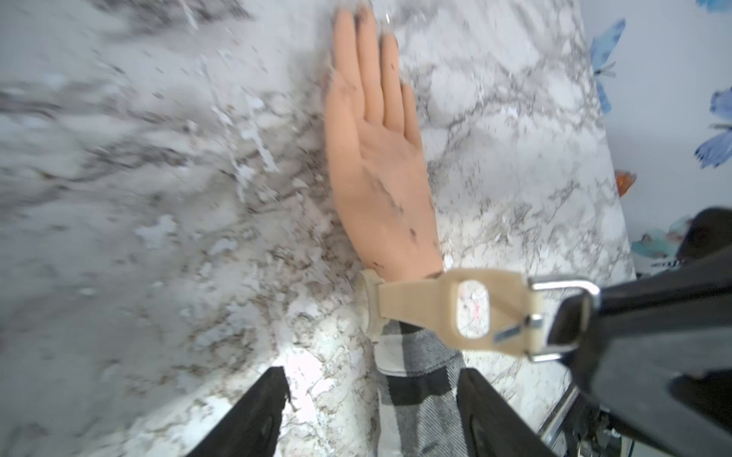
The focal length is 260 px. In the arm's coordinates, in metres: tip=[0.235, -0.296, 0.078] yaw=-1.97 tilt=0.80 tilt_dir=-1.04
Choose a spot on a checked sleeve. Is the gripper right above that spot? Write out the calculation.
Checked sleeve: pixel (416, 379)
Spot straight below the gripper: (308, 338)
Error right in the image ~ 0.042 m
Error up in the image ~ -0.016 m
Image right, in the arm's axes = (cos(yaw), sin(yaw)) = (cos(-1.97), sin(-1.97)) = (-0.389, -0.921)
Image up, in the arm's axes = (-sin(yaw), cos(yaw)) = (0.921, -0.389)
Move = error right * image right + error up * image up = 0.042 * (-0.389, -0.921) + (-0.016) * (0.921, -0.389) = (-0.031, -0.032) m
New position = tip + move = (0.235, -0.296) + (-0.031, -0.032) = (0.204, -0.328) m
Length of the move = sqrt((-0.031)**2 + (-0.032)**2) = 0.045 m
Lined up (within 0.02 m)? 0.045 >= 0.02, so no
